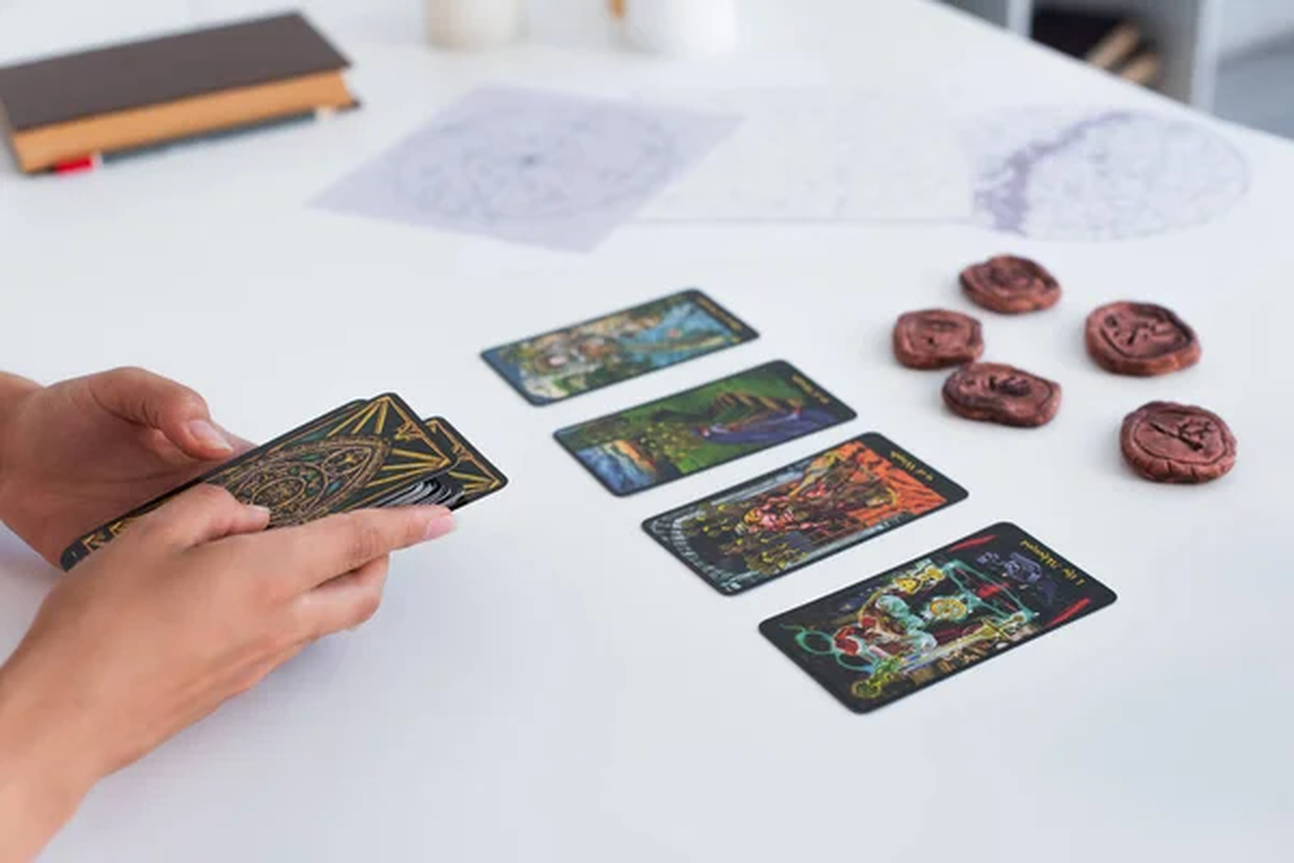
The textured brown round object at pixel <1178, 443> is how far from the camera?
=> Approx. 819 millimeters.
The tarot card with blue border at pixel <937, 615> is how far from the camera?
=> Approx. 758 millimeters.
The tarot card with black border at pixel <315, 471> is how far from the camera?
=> Approx. 795 millimeters.
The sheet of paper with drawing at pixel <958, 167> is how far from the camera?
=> Approx. 1043 millimeters.
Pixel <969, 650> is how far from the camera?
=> Approx. 744 millimeters.
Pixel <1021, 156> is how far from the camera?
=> Approx. 1048 millimeters.
